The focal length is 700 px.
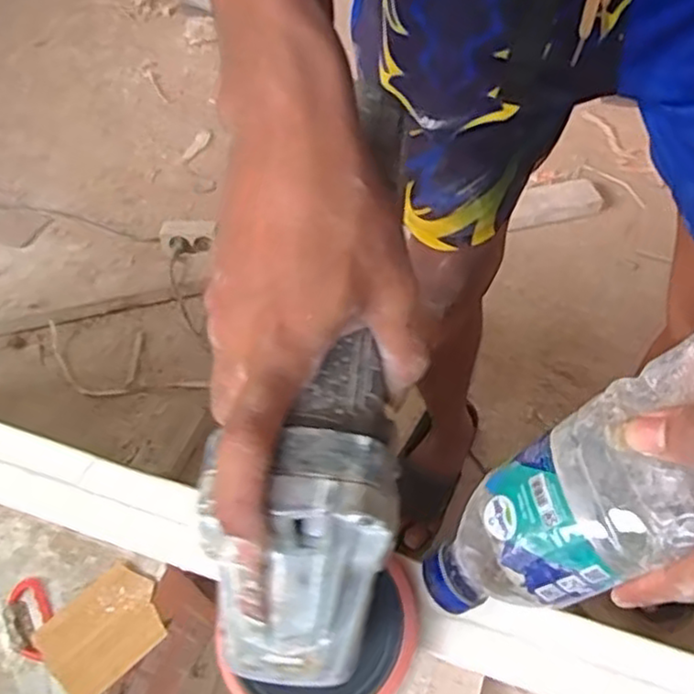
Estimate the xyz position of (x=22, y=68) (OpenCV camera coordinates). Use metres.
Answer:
(-0.733, -0.629, 1.695)

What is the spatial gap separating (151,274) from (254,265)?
3.513 feet

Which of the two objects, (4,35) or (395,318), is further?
(4,35)

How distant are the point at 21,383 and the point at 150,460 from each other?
294mm

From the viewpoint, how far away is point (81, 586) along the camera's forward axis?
0.740 meters

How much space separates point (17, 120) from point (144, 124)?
29.6 cm

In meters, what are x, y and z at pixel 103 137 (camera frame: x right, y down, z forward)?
(-0.505, -0.435, 1.540)

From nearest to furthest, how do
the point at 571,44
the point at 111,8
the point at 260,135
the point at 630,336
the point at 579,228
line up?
1. the point at 260,135
2. the point at 571,44
3. the point at 630,336
4. the point at 579,228
5. the point at 111,8

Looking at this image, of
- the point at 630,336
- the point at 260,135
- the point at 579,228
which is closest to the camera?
the point at 260,135

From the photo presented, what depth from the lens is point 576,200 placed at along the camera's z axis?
54.24 inches

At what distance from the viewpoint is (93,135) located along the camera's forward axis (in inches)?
61.02

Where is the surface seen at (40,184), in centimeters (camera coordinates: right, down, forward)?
(-61.9, -32.7, 149.9)

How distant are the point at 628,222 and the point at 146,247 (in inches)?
35.61

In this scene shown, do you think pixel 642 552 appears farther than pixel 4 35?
No

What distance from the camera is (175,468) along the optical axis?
1090 millimetres

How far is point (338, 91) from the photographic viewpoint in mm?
252

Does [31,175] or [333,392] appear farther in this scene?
[31,175]

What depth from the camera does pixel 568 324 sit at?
119.5 cm

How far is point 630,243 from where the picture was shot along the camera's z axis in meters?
1.282

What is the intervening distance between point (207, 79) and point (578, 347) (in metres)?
0.967

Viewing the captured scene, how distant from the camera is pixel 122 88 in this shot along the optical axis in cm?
160.1

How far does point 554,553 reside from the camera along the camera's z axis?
9.65 inches

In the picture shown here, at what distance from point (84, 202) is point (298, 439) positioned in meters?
1.338
